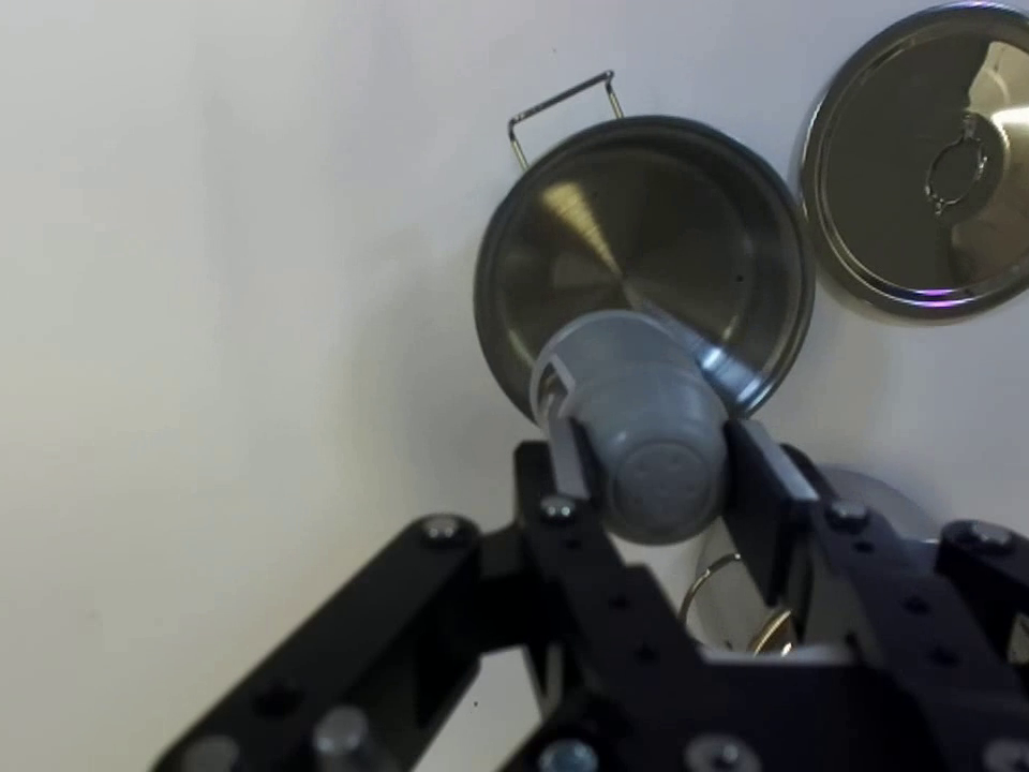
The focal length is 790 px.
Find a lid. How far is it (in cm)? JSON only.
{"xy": [956, 161], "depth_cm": 25.4}
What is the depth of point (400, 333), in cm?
26.9
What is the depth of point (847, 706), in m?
0.089
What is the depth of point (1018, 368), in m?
0.273
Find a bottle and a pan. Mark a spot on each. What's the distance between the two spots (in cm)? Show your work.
Bottle: at (624, 376), depth ≈ 17.0 cm
Pan: at (677, 216), depth ≈ 24.2 cm
Gap across the image ≈ 5.7 cm
Depth gap = 24.2 - 17.0 = 7.2 cm
Distance = √(gap across the image² + depth gap²) = √(5.7² + 7.2²) = 9.2 cm
